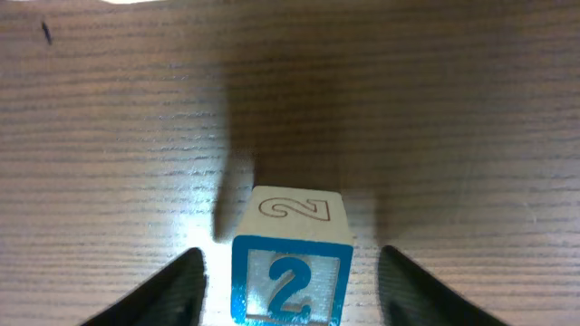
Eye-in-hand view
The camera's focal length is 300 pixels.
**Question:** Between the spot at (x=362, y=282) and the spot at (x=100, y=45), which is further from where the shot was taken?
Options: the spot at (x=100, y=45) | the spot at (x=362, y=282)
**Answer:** the spot at (x=362, y=282)

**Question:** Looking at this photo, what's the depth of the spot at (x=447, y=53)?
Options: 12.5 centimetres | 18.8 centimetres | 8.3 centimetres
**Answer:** 8.3 centimetres

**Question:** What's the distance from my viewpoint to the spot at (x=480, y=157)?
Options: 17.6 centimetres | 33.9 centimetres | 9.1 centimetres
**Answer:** 9.1 centimetres

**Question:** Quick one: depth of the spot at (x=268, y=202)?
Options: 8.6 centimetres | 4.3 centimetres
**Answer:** 8.6 centimetres

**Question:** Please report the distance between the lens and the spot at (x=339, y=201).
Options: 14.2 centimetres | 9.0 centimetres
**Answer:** 9.0 centimetres

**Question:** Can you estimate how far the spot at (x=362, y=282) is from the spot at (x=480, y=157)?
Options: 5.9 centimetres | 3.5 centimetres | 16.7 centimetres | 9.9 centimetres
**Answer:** 5.9 centimetres

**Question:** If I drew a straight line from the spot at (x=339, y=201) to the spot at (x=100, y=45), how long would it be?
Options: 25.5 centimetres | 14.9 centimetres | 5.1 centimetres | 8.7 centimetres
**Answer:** 8.7 centimetres

